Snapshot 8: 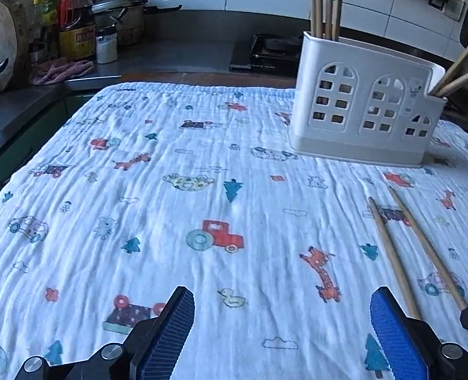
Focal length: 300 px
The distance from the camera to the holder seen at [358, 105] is 30.7 cm.
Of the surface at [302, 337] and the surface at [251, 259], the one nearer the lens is the surface at [302, 337].
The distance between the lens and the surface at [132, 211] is 25.8 cm.
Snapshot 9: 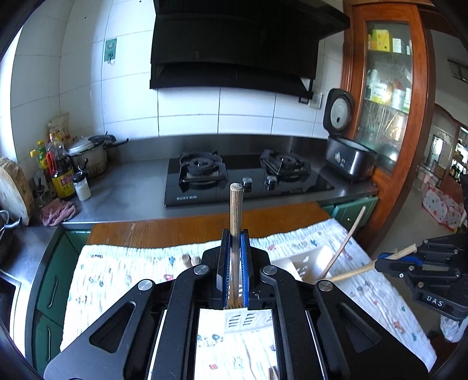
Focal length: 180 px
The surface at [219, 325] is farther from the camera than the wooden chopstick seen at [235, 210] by 15.1 cm.
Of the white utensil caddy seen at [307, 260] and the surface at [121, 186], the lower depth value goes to the white utensil caddy seen at [307, 260].
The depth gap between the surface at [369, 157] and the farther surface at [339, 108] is 12.2 cm.
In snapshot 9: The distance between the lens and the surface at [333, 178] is 87.5 cm.
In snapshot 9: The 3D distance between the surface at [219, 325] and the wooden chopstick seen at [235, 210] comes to 28.0 cm.
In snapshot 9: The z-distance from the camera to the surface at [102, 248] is 36.0 cm.
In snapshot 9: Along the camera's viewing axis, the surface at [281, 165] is 81.4 cm out.
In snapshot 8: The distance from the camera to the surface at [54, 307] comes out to 17.4 cm.
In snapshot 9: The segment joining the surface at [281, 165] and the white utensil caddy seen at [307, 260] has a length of 60.0 cm.
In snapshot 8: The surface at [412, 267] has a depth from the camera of 21.2 cm.
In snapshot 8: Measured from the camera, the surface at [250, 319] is 18.0 cm away.
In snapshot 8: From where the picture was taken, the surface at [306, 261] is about 22.1 cm away.
